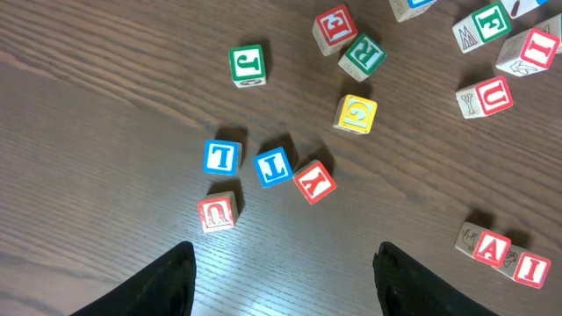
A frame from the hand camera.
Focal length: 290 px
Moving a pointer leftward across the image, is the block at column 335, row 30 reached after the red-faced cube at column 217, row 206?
no

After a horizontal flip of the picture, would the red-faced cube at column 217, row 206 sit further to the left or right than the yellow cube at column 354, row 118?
right

